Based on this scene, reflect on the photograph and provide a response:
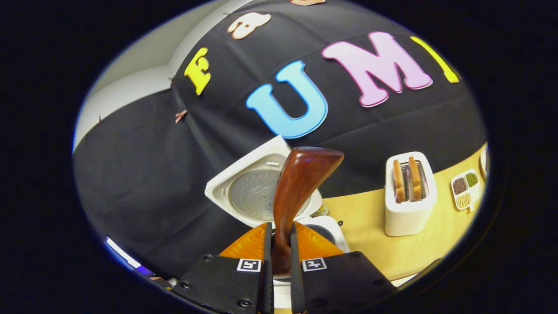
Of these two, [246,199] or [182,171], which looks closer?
[246,199]

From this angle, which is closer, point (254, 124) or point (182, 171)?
point (254, 124)

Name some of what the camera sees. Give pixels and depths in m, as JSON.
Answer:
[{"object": "wooden spoon", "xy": [296, 192], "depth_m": 0.094}]

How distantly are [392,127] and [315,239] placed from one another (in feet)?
1.700

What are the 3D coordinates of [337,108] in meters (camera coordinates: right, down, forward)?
(0.214, -0.211, 0.450)

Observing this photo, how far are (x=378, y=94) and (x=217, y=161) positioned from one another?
80.6 centimetres

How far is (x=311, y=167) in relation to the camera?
8.8 cm

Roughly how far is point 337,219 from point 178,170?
0.967 meters

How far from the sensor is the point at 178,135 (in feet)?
2.229

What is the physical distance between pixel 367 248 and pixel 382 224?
99 millimetres

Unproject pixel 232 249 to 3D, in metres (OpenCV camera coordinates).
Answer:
(-0.035, 0.076, 0.079)

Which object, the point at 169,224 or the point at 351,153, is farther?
the point at 169,224

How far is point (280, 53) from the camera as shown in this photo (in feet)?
1.299

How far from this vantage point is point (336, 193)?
2.087 ft

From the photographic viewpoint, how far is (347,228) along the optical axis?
1.244ft

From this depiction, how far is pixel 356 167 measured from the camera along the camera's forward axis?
0.543 meters

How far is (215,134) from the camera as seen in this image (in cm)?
63.7

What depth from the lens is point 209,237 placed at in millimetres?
823
